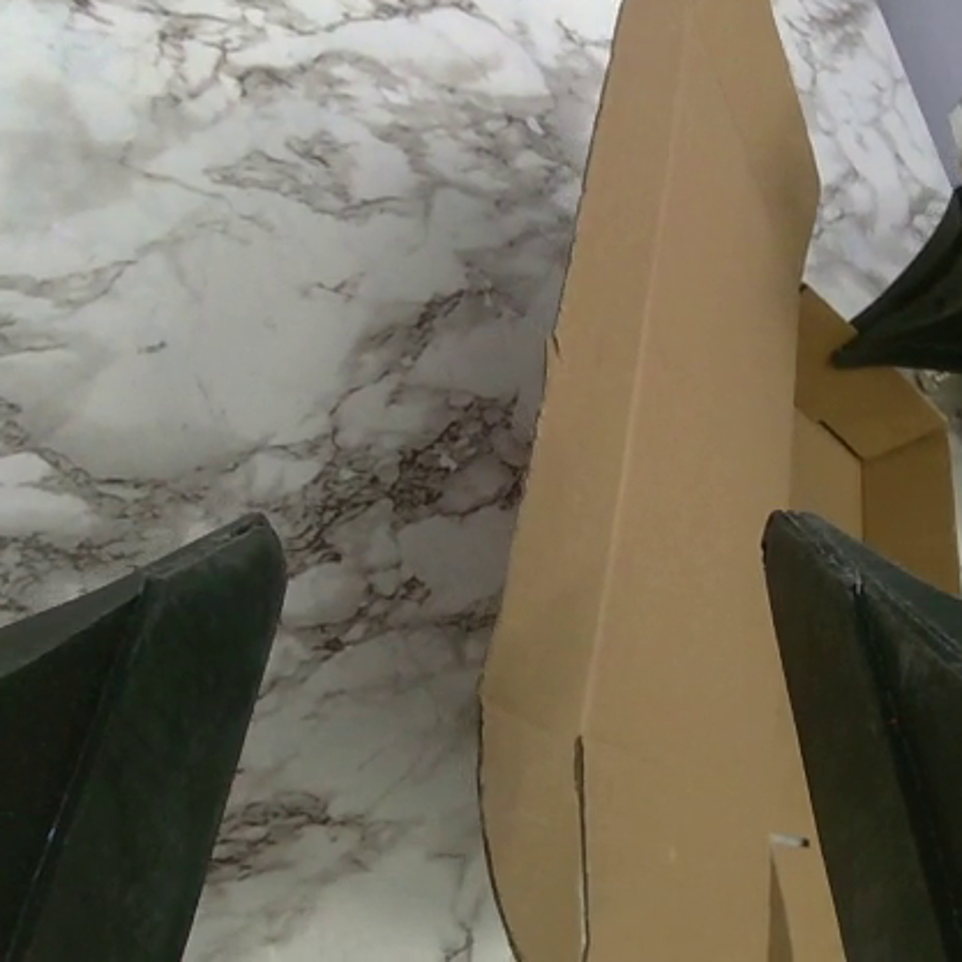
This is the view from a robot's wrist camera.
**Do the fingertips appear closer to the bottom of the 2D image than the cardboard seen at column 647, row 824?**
no

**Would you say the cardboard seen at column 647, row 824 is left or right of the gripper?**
right

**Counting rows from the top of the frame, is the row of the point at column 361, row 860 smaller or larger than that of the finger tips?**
larger

